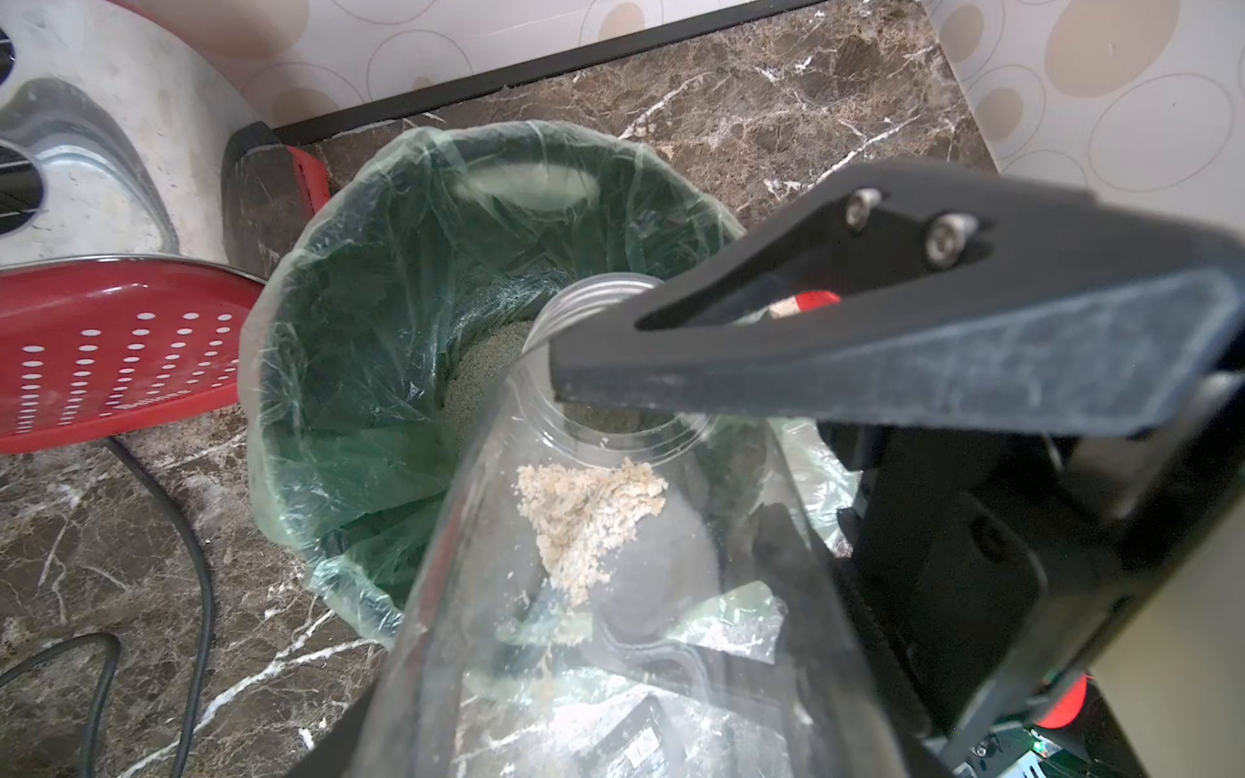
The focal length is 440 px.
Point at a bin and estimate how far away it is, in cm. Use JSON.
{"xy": [350, 377], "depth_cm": 19.3}
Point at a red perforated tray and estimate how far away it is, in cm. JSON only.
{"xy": [114, 356], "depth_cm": 24.0}
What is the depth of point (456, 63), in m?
0.441
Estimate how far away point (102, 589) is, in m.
0.335
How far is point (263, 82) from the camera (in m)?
0.379
